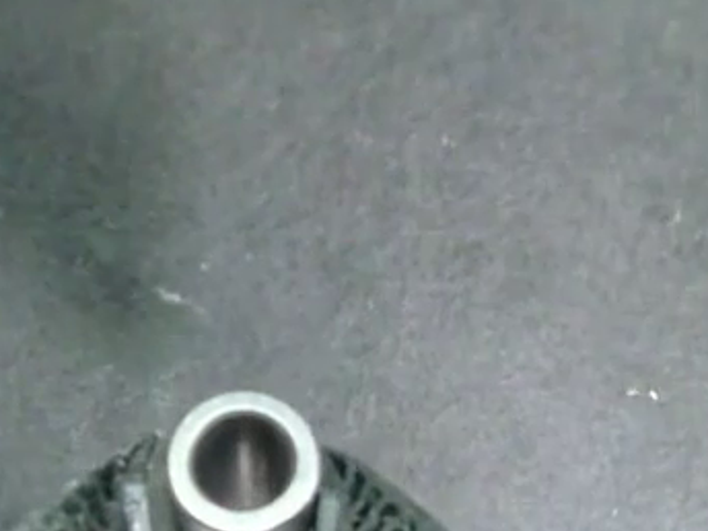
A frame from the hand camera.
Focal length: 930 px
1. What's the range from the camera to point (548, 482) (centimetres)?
18.4
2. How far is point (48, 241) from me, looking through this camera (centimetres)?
16.4
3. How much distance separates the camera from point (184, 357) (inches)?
6.7
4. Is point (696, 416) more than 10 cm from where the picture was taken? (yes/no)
yes
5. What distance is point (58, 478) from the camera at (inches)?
6.7
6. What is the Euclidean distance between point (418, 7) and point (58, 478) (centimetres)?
10.8
